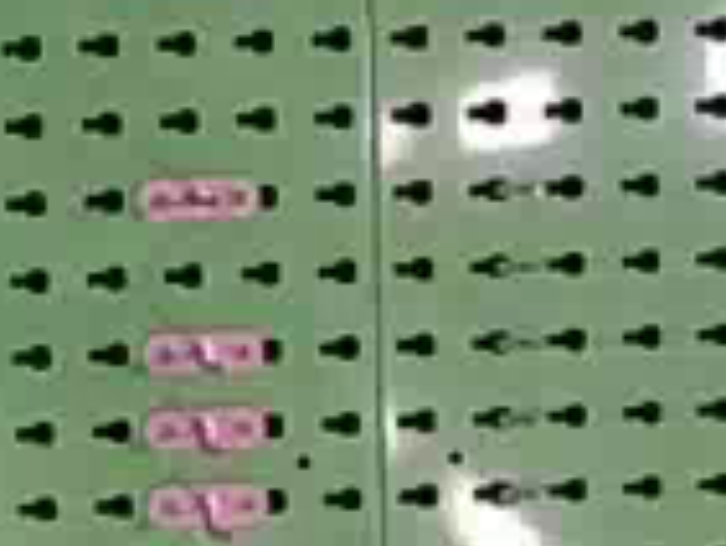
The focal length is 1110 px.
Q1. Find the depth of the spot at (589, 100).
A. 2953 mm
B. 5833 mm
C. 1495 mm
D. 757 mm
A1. D. 757 mm

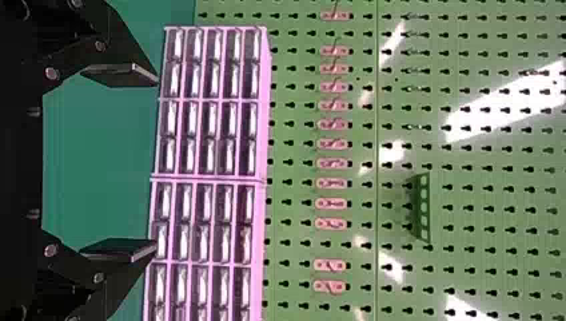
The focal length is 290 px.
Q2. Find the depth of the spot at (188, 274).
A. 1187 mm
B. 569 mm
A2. B. 569 mm

